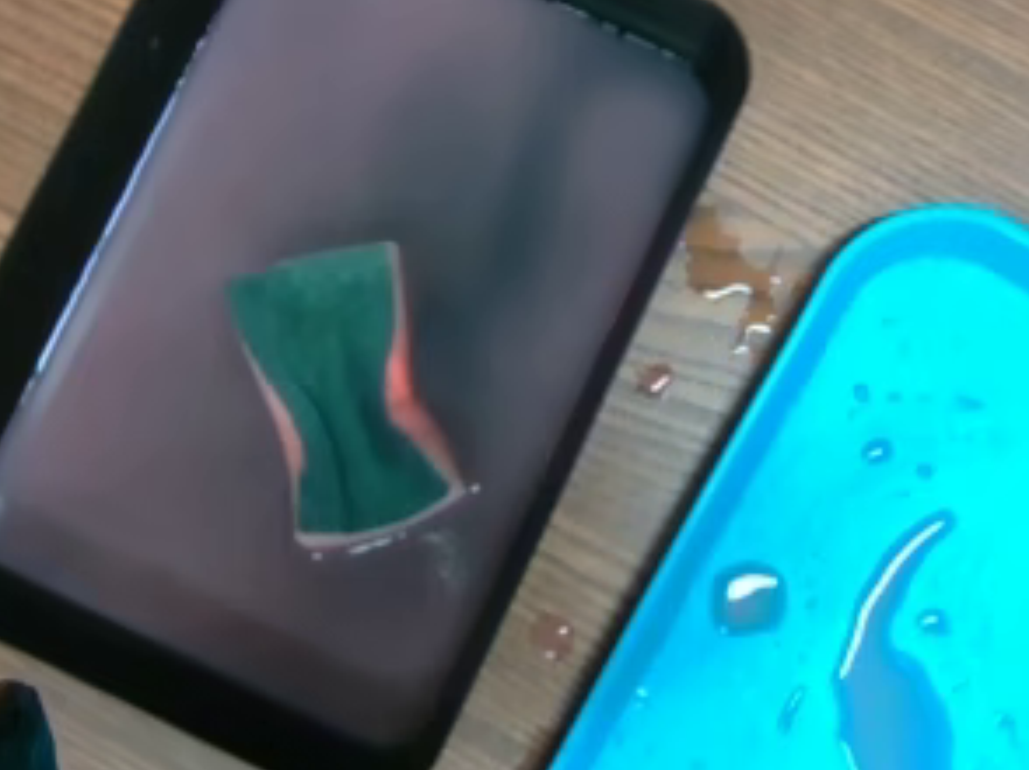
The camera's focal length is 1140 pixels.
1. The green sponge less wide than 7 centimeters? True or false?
True.
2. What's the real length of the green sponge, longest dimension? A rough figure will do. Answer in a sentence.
The estimate for the length of the green sponge is 9 centimeters.
